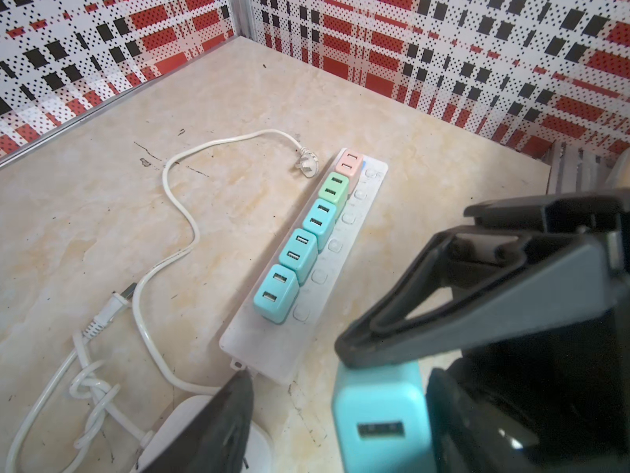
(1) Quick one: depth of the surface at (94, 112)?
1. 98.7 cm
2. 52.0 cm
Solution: 2.
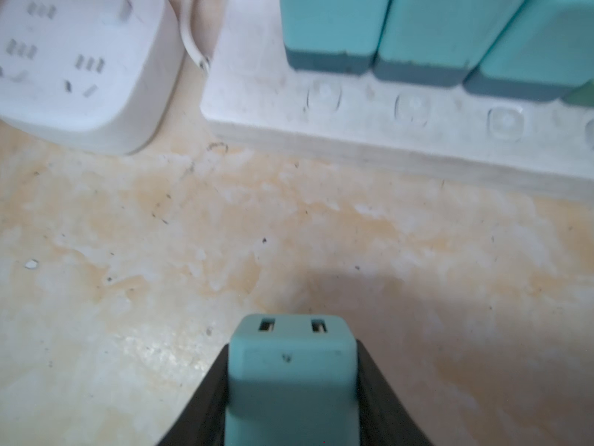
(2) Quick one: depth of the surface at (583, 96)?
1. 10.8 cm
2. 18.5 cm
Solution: 1.
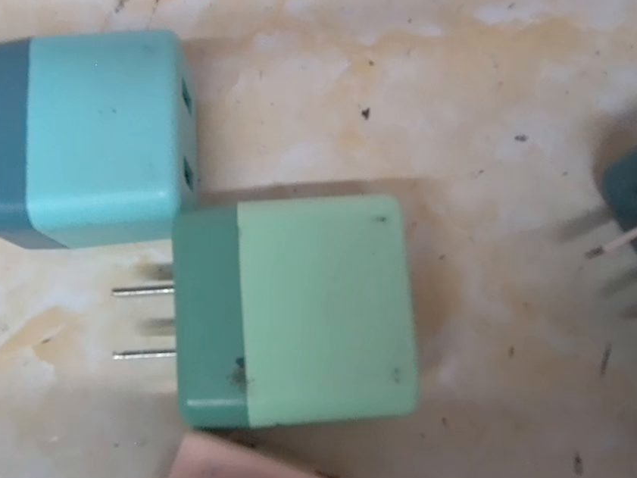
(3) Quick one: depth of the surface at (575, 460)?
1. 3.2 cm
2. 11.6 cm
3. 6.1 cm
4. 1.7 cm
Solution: 2.
